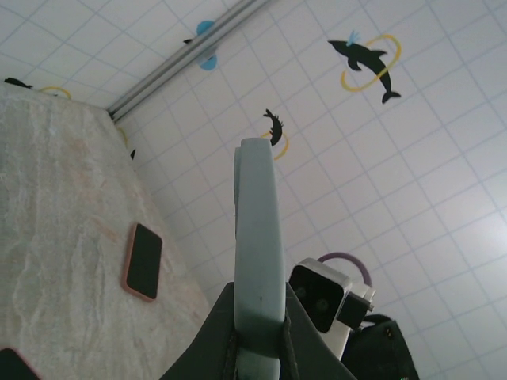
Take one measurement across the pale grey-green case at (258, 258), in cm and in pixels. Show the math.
True size: about 1.2 cm
Opposite edges: (235, 258), (283, 258)
Size in the image = 283 - 235 = 48 px
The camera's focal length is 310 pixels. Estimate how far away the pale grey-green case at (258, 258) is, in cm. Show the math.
Distance = focal length * true size / size in the image = 310 * 1.2 / 48 = 7.8 cm
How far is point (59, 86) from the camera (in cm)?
62.9
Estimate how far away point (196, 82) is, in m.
0.751
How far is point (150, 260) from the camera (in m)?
0.585
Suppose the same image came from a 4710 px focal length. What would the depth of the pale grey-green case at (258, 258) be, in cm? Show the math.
Distance = focal length * true size / size in the image = 4710 * 1.2 / 48 = 117.8 cm
